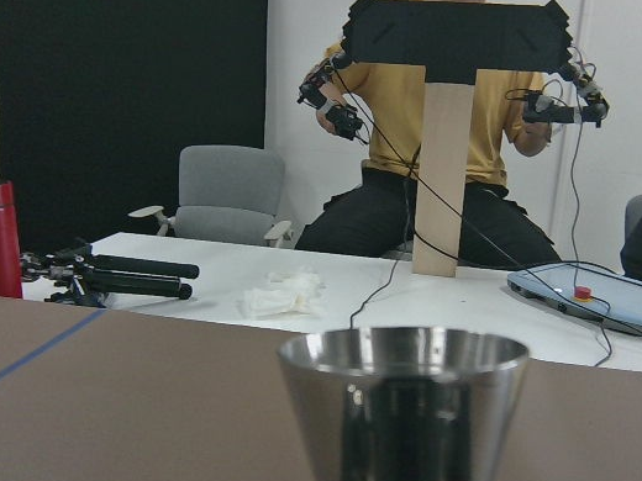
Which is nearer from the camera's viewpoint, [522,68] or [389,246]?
[522,68]

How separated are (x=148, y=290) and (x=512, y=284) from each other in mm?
690

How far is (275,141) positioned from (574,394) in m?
2.080

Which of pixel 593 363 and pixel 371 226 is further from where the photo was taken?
pixel 371 226

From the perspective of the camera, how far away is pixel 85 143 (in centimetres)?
250.7

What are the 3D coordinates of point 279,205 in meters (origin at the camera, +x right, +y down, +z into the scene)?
(-0.182, -0.156, 2.559)

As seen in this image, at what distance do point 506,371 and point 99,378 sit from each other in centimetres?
42.2

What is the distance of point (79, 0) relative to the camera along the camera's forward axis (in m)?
2.381

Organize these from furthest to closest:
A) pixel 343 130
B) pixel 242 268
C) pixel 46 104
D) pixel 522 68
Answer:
1. pixel 46 104
2. pixel 343 130
3. pixel 242 268
4. pixel 522 68

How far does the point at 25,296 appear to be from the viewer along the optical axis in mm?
912

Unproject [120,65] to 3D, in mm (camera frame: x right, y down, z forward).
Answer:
(-824, -720, 2415)

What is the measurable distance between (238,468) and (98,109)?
2344 mm

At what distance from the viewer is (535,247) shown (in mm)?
1363

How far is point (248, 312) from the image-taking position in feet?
3.156

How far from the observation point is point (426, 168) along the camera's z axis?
1172mm

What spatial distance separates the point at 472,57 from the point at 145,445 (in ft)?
3.072

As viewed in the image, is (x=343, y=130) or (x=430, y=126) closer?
(x=430, y=126)

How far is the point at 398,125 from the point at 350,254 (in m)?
0.419

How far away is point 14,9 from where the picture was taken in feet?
7.967

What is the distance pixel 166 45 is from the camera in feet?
7.781

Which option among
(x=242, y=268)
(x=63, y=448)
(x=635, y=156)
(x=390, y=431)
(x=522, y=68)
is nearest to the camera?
(x=390, y=431)

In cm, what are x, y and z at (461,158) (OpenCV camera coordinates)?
(28.4, -16.7, 115.4)

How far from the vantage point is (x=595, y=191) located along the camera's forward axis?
235.2 cm
